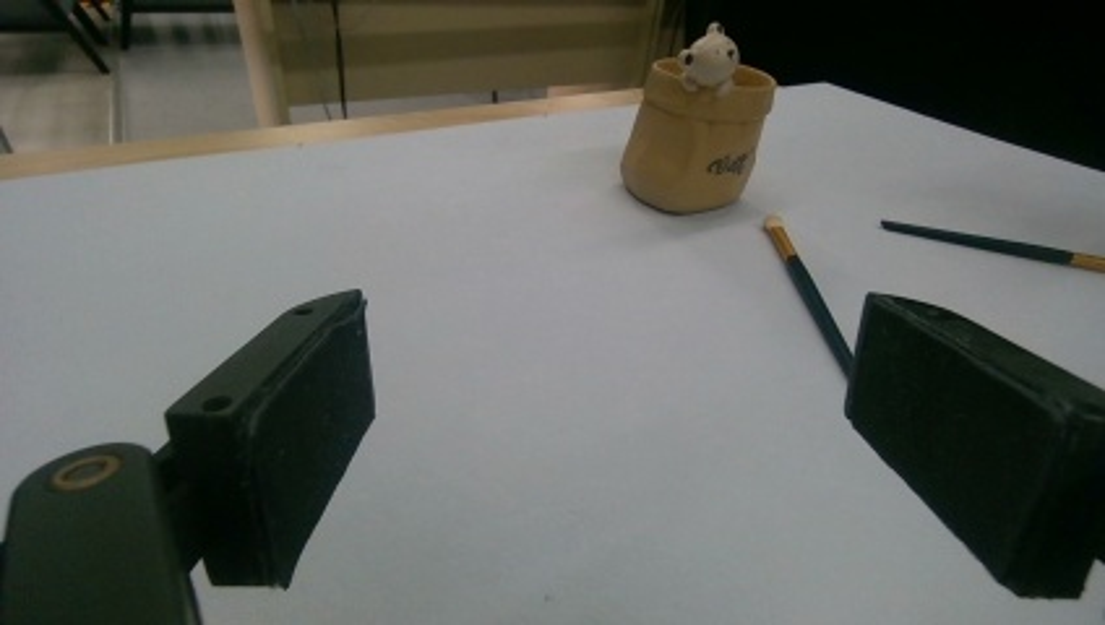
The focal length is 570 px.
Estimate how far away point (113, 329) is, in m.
0.22
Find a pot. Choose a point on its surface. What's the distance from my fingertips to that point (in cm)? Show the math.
Where the fingertips would meet: pixel (602, 322), depth ≈ 11.2 cm
Pot: pixel (699, 144), depth ≈ 32.4 cm
Forward = object depth - fingertip depth = 32.4 - 11.2 = 21.2 cm
Right of the fingertips ≈ 7.5 cm
Down from the fingertips ≈ -9.9 cm
Total distance = √(forward² + right² + down²) = √(21.2² + 7.5² + (-9.9)²) = 24.6 cm
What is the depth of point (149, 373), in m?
0.20
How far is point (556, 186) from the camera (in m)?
0.37
